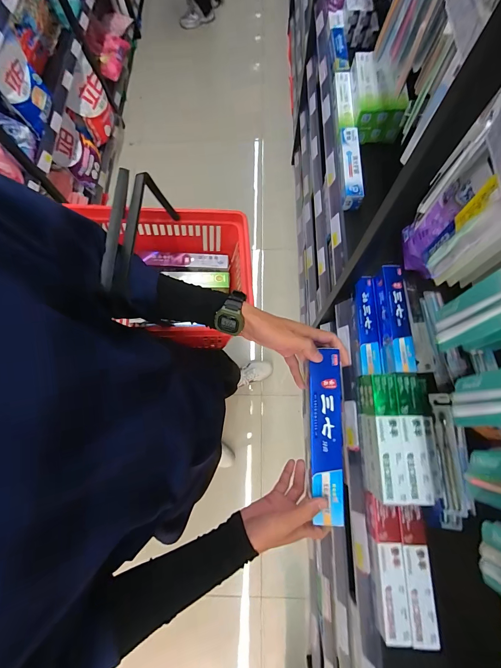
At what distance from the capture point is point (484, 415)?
0.385m

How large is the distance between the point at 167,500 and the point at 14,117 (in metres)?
1.501

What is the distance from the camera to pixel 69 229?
33.3 cm

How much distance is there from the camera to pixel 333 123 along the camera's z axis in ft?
2.921

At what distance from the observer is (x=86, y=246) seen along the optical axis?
1.224 ft

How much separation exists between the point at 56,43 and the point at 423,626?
2.362 m

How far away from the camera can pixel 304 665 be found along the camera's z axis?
1.147 m

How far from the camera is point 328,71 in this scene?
2.990ft

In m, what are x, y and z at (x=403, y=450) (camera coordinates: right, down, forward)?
(0.278, 0.209, 0.550)

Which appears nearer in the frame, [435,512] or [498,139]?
[498,139]

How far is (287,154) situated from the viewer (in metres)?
2.055

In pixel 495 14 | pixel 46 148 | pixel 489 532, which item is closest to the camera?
pixel 495 14

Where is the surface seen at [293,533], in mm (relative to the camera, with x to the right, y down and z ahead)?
(55, 253, 393)

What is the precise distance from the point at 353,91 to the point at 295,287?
44.72 inches

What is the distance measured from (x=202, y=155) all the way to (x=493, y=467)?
211.4cm

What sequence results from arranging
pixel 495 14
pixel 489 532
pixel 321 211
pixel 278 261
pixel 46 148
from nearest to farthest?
1. pixel 495 14
2. pixel 489 532
3. pixel 321 211
4. pixel 46 148
5. pixel 278 261

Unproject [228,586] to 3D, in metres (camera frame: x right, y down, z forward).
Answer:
(-0.101, 1.141, 1.407)

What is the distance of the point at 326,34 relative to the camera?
3.049 feet

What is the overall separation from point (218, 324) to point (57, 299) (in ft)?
0.676

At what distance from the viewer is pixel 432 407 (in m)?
0.655

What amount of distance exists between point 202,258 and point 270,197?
1.585 m

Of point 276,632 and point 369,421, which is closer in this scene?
point 369,421

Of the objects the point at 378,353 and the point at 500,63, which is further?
the point at 378,353
